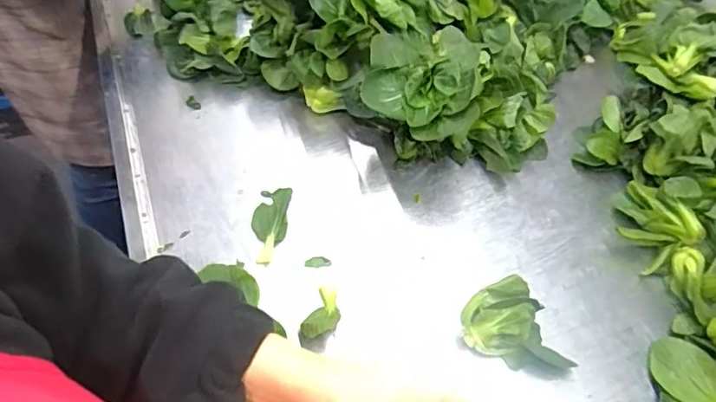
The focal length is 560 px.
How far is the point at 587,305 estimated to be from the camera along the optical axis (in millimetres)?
609

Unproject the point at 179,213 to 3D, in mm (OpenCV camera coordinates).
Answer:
(-202, 14, 639)

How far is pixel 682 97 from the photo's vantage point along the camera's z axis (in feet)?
2.229

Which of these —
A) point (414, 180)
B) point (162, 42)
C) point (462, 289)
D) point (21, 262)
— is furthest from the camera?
point (162, 42)

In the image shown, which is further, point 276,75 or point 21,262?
point 276,75

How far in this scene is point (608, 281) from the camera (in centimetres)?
62.6

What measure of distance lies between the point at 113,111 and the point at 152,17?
0.201 m

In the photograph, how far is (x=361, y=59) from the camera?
0.684m

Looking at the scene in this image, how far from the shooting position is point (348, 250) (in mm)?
630

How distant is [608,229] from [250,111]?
469 millimetres

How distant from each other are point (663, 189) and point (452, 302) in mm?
280

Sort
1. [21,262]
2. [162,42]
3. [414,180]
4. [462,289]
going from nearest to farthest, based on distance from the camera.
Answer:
[21,262] → [462,289] → [414,180] → [162,42]

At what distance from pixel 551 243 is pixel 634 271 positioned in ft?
0.318

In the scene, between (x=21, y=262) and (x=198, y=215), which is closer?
(x=21, y=262)

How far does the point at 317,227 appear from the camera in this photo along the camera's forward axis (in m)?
0.640

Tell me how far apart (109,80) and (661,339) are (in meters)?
0.710

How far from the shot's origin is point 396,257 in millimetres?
629

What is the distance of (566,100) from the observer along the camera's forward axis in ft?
2.501

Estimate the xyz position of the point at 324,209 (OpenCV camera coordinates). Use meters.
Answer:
(-0.039, 0.010, 0.655)

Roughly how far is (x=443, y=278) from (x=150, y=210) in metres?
0.340

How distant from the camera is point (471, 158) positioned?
69.9 cm

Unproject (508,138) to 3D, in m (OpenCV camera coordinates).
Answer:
(0.176, -0.074, 0.659)
